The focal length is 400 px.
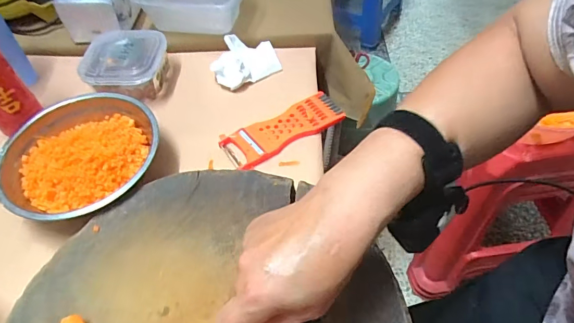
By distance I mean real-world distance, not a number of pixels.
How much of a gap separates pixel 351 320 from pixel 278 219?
0.140 metres

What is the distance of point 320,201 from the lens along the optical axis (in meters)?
0.273

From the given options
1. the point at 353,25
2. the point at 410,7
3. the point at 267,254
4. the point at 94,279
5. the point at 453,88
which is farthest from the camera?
the point at 410,7

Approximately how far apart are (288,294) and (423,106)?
170 millimetres

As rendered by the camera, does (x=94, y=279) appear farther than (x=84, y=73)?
No

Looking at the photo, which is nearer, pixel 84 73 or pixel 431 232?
pixel 431 232

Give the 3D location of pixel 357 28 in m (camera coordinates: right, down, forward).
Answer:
(0.322, -0.612, 1.834)

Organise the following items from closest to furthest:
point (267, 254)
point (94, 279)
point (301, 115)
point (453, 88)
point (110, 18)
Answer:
point (267, 254) → point (453, 88) → point (94, 279) → point (301, 115) → point (110, 18)

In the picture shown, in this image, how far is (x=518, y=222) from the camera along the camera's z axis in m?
1.262

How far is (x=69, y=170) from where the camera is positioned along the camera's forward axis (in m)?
0.450

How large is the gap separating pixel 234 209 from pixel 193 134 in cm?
16.6

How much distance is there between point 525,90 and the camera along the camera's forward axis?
0.990 feet

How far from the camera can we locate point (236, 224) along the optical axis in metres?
0.412

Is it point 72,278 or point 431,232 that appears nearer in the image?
point 431,232

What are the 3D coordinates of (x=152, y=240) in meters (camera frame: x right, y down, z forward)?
(-0.136, 0.081, 0.405)

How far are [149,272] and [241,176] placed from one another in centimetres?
13.6

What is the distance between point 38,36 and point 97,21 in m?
0.140

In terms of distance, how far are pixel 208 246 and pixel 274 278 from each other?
16.4 cm

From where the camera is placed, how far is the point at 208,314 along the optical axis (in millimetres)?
362

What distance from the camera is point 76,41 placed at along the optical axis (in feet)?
2.117

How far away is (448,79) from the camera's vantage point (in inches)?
11.98

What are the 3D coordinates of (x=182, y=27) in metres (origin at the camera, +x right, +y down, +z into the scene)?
(-0.169, -0.217, 0.646)

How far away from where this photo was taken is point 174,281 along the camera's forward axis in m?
0.380
